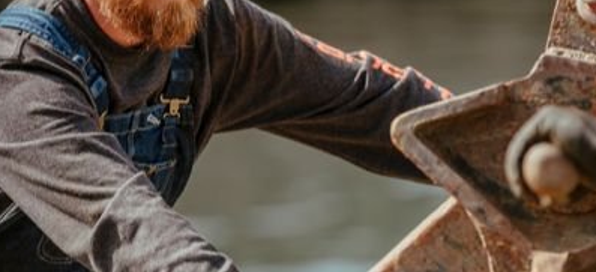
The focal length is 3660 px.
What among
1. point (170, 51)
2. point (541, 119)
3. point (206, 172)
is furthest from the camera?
point (206, 172)

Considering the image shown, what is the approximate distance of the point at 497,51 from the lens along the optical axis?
3352 centimetres

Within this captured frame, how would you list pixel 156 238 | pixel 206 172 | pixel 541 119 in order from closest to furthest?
pixel 541 119
pixel 156 238
pixel 206 172

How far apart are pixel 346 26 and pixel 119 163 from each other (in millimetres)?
30623

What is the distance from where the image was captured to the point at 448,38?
3544cm

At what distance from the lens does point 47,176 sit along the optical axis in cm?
698

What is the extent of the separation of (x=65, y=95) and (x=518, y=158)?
6.04 feet

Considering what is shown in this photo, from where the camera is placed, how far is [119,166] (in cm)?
690

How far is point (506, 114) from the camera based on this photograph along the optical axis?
20.6 feet

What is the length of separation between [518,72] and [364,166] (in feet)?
74.9

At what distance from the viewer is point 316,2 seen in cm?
4160

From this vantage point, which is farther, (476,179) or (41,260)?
(41,260)

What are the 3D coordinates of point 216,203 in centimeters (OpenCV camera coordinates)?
(-55, 46, 2489)

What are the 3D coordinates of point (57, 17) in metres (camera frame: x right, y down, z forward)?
(-0.50, -0.24, 7.55)

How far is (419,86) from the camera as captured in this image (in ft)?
27.4

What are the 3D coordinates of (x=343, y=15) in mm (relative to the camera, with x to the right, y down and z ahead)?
(484, -1290, 39296)

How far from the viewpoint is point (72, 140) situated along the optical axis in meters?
6.99

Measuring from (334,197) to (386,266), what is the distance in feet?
61.7

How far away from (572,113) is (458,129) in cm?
73

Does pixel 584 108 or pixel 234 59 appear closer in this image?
pixel 584 108

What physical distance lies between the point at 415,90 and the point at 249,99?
0.40 meters

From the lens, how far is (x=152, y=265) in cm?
663

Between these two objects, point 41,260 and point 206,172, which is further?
point 206,172
